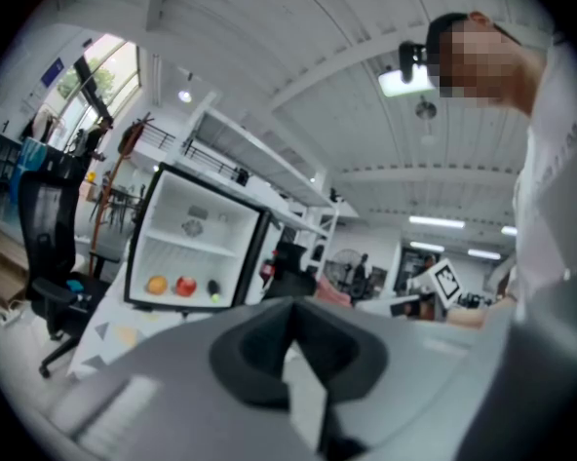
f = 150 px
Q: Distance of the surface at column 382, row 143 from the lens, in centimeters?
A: 173.7 centimeters
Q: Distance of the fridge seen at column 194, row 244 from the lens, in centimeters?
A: 48.4 centimeters
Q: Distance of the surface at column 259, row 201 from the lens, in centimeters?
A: 126.3 centimeters
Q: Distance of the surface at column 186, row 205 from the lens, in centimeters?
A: 57.3 centimeters
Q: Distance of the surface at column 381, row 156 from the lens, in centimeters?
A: 199.2 centimeters
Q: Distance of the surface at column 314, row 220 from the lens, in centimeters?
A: 244.9 centimeters
